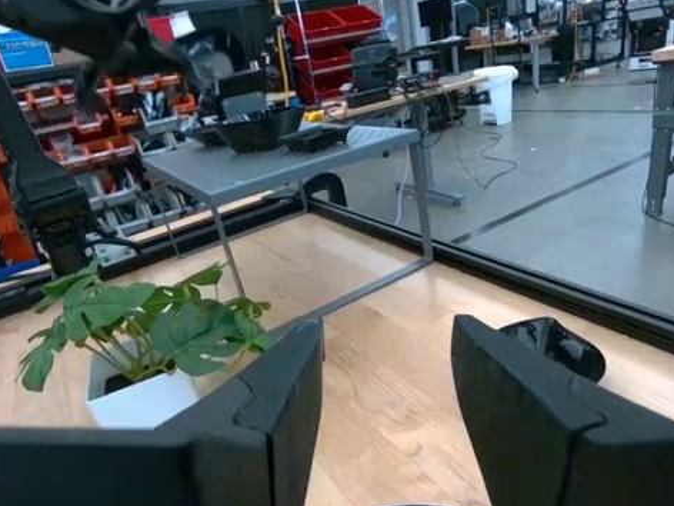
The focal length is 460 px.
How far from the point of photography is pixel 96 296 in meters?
0.29

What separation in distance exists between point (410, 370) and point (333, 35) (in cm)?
488.2

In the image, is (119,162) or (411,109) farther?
(411,109)

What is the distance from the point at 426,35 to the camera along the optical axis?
524.3 cm

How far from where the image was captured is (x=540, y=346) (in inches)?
12.83

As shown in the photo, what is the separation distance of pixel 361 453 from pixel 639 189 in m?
3.14

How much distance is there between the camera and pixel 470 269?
502mm

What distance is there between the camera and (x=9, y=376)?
47.4 centimetres

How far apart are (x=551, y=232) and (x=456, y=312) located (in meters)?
2.33

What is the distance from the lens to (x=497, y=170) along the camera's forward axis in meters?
3.59

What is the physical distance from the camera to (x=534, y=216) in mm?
2721

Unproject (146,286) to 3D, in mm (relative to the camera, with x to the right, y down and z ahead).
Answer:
(-129, 23, 311)

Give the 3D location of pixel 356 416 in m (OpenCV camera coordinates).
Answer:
(0.014, 0.120, 0.336)

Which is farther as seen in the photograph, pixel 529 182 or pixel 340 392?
pixel 529 182

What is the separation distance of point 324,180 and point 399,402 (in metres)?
0.54

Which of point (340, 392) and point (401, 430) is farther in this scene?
point (340, 392)

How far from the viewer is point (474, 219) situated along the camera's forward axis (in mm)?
2833
